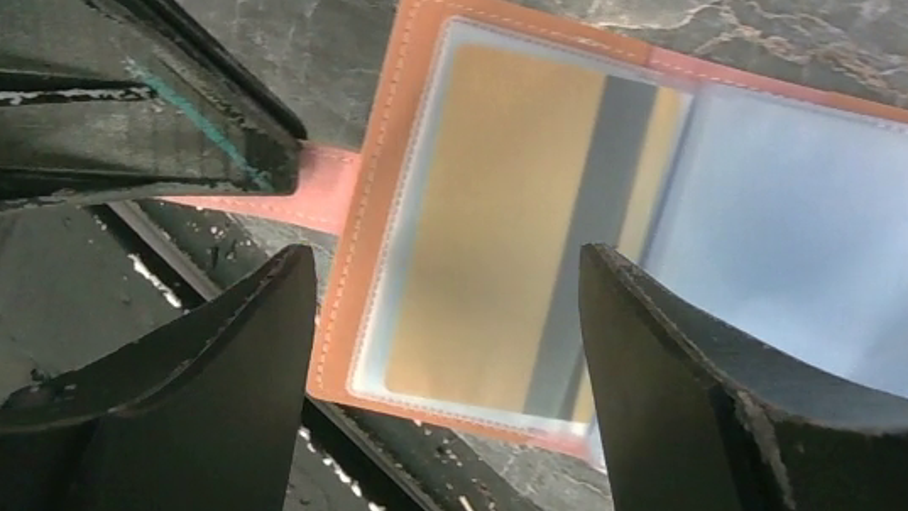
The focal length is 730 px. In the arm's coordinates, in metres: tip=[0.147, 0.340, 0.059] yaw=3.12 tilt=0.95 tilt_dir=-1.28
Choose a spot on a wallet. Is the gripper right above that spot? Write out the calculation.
Wallet: pixel (897, 239)
Spot straight below the gripper: (486, 249)
Gap right in the image ≈ 0.086 m
Gap up in the image ≈ 0.003 m
Image right, in the arm's axes = (cos(yaw), sin(yaw)) = (cos(3.12), sin(3.12)) = (-1.000, 0.022)
Image up, in the arm's axes = (-sin(yaw), cos(yaw)) = (-0.022, -1.000)
Move = gap right * image right + gap up * image up = 0.086 * (-1.000, 0.022) + 0.003 * (-0.022, -1.000) = (-0.086, -0.001) m
Target = tip + move = (0.147, 0.340) + (-0.086, -0.001) = (0.061, 0.339) m
Length of the move = sqrt((-0.086)^2 + (-0.001)^2) = 0.086 m
Lined up (within 0.02 m)? 0.086 >= 0.02, so no
